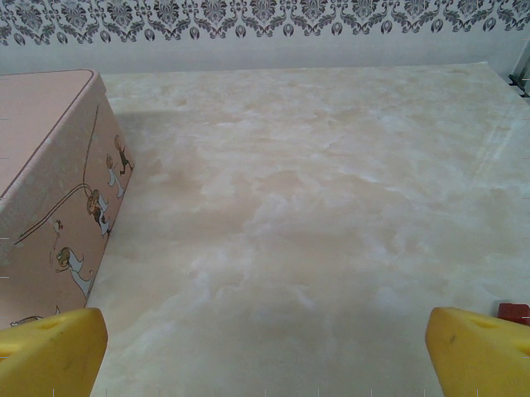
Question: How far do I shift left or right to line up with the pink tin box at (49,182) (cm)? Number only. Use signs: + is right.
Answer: -11.4

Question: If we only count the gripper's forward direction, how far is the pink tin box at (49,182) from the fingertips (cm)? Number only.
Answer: 9.0

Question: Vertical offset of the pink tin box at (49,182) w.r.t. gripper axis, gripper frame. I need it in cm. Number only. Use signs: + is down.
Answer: -0.8

